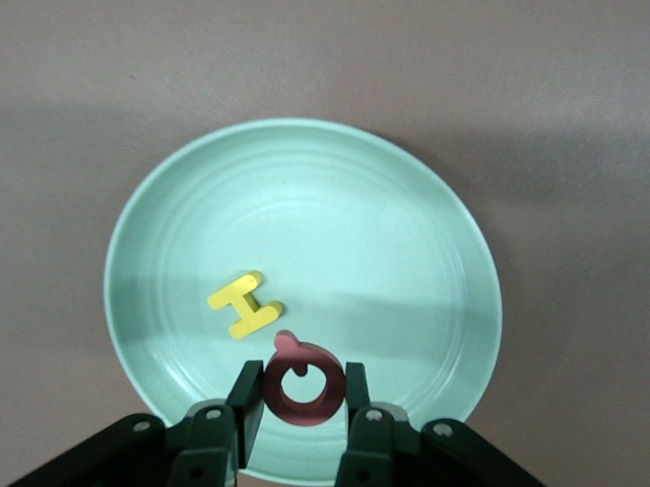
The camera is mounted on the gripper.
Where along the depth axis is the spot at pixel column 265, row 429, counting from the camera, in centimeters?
23.5
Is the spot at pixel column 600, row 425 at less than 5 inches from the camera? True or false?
False
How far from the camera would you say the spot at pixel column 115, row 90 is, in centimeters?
19.8
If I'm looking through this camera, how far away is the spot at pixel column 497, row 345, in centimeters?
18.5
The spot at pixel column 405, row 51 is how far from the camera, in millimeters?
179
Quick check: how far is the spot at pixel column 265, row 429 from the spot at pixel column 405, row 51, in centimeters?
22.0
